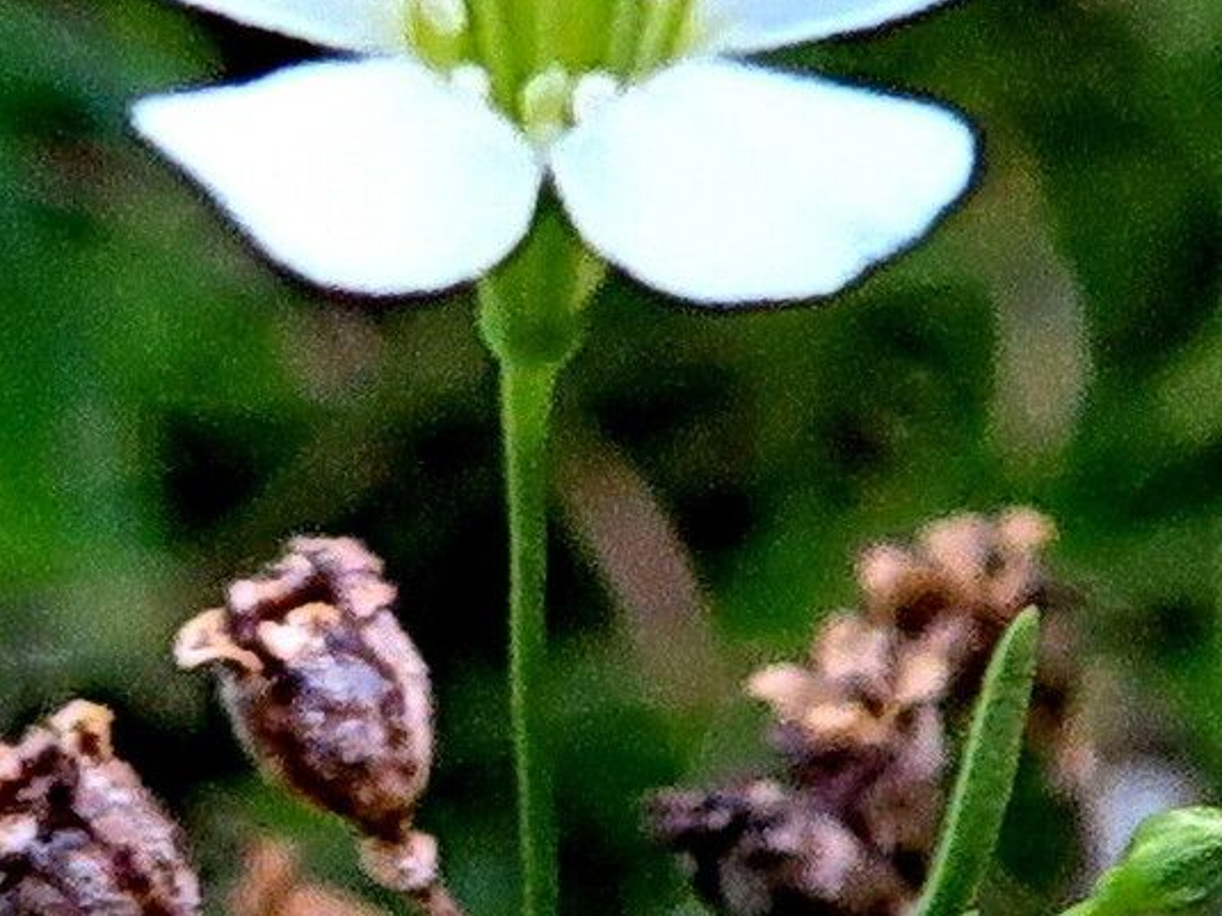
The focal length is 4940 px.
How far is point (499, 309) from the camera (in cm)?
7.0
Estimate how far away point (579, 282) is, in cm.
7.0
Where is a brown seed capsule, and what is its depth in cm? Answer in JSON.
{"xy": [325, 681], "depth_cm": 7.0}
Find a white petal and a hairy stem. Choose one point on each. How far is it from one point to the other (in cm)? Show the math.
White petal: at (757, 181), depth ≈ 6.8 cm
Hairy stem: at (528, 400), depth ≈ 7.0 cm
Difference across the image ≈ 0.4 cm
Depth difference = 7.0 - 6.8 = 0.2 cm
Total distance = √(difference across the image² + depth difference²) = √(0.4² + 0.2²) = 0.4 cm
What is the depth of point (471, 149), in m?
0.07
